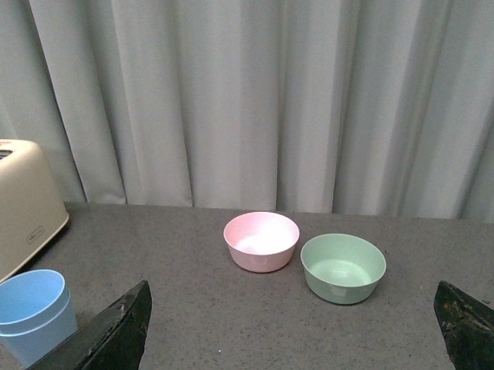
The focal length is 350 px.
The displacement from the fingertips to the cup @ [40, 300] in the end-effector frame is 26 cm to the left, 22 cm down and 21 cm forward.
